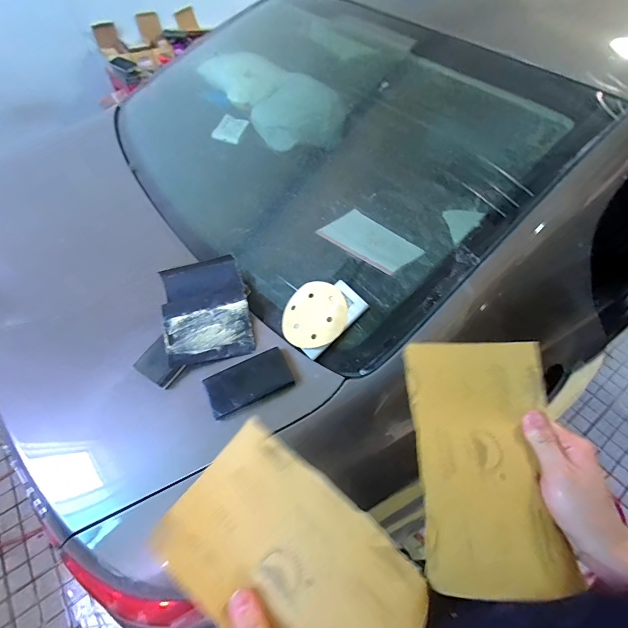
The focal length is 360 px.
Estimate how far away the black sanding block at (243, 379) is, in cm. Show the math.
Opposite edges: (209, 401), (288, 363)
Real size ≈ 14.5 cm
Apparent size = √((288 - 209)² + (401 - 363)²) = 88 px
Distance from the camera = focal length × real size / apparent size = 360 × 14.5 / 88 = 59.3 cm
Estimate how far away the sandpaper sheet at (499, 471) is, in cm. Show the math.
Opposite edges: (481, 343), (508, 601)
Real size ≈ 25.6 cm
Apparent size = √((508 - 481)² + (601 - 343)²) = 259 px
Distance from the camera = focal length × real size / apparent size = 360 × 25.6 / 259 = 35.6 cm
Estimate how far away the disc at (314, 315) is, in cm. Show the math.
Opposite edges: (314, 281), (314, 349)
Real size ≈ 11.9 cm
Apparent size = 349 - 281 = 68 px
Distance from the camera = focal length × real size / apparent size = 360 × 11.9 / 68 = 63.0 cm
